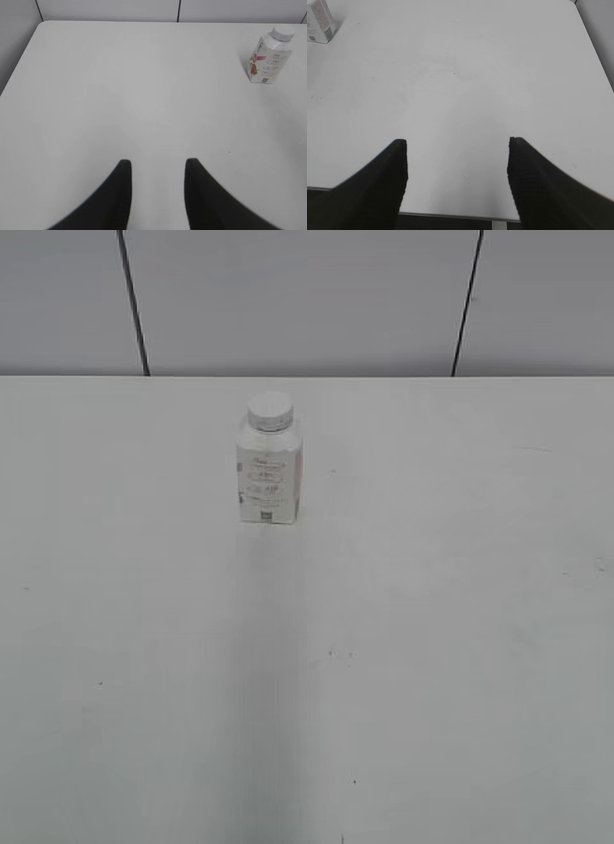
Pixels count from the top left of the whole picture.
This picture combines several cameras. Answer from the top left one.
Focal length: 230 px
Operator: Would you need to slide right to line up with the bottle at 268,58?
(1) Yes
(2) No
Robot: 1
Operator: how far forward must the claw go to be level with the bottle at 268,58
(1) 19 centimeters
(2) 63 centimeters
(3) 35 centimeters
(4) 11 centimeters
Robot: 3
